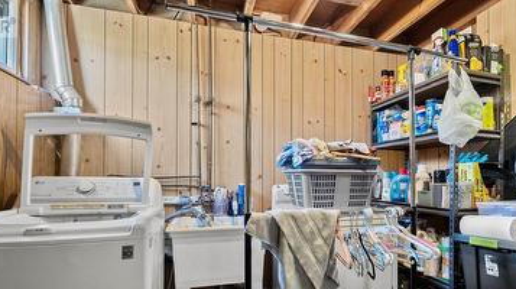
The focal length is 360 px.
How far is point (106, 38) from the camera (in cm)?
226.8
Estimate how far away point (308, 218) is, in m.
1.357
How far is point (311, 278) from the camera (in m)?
1.320
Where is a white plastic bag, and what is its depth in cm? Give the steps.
Location: (460, 110)
Edges: (457, 145), (463, 70)
Apparent size = sqrt((463 - 457)^2 + (145 - 70)^2) = 75 px
True size ≈ 37.5 cm
Distance = focal length * true size / apparent size = 360 * 37.5 / 75 = 180.0 cm
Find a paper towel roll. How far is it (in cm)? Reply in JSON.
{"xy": [496, 227], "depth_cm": 164.6}
